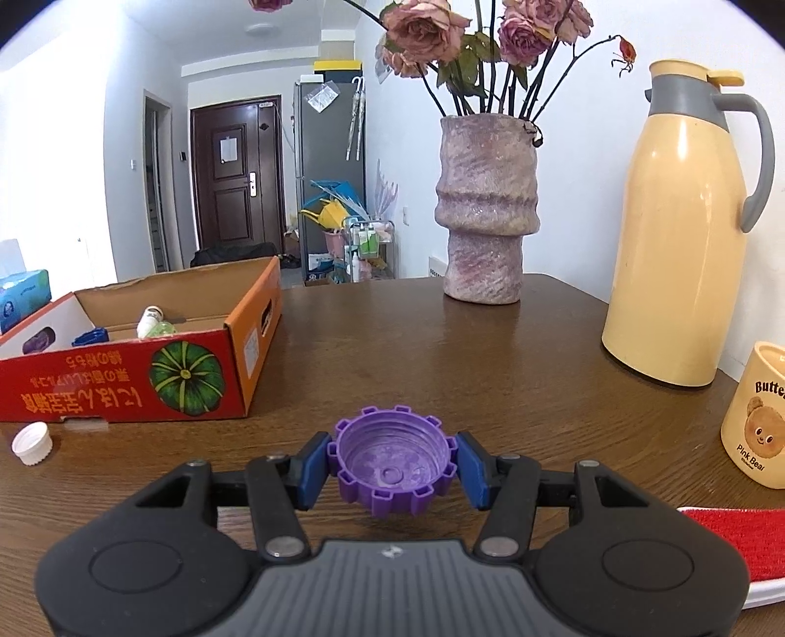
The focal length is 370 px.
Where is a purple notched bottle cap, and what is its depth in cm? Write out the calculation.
Pixel: (393, 466)
Edge pixels: (330, 462), (453, 459)
Size in the image = sqrt((453 - 330)^2 + (462 - 459)^2) = 123 px
True size: about 4.2 cm
Depth = focal length * true size / size in the image = 370 * 4.2 / 123 = 12.6 cm
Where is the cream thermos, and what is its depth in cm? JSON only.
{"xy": [682, 226], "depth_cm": 21.9}
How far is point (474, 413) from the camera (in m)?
0.250
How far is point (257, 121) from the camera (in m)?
3.569
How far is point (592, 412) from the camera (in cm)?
24.4
